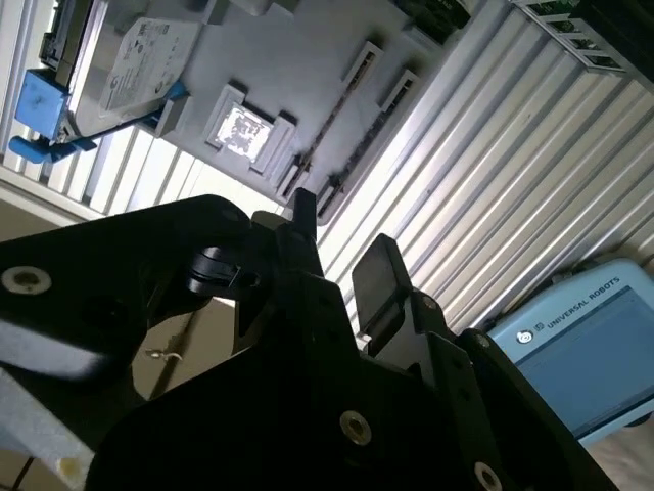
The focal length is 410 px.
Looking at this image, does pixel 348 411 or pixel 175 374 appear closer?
pixel 348 411

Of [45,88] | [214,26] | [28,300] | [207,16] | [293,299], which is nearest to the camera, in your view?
[28,300]

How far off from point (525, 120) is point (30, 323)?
1.245 ft

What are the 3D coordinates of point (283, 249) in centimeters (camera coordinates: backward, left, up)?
(-10.9, 1.2, -0.1)

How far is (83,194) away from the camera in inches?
15.13

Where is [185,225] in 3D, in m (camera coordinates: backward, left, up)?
(-0.097, 0.034, 0.005)

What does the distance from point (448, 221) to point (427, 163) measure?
65 mm

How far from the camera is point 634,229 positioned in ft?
1.302

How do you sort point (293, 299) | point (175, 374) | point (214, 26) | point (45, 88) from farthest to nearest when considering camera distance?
point (175, 374) > point (214, 26) > point (45, 88) > point (293, 299)

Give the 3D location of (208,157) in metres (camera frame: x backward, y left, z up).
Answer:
(-0.356, 0.103, 0.077)

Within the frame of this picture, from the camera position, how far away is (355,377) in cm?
7.2

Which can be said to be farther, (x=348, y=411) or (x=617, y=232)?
(x=617, y=232)

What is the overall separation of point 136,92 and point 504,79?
0.282m

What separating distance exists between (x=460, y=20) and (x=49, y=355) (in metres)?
0.275

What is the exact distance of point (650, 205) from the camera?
1.257 feet

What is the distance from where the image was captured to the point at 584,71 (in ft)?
1.076

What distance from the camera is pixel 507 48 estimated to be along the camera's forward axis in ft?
1.053

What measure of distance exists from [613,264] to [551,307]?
0.227 feet

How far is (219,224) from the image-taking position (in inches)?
4.10

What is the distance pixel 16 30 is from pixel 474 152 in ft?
1.288

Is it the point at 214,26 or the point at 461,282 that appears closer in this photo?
the point at 214,26

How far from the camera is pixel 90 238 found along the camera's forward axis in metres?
0.080

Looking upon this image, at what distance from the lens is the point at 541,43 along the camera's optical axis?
0.319m
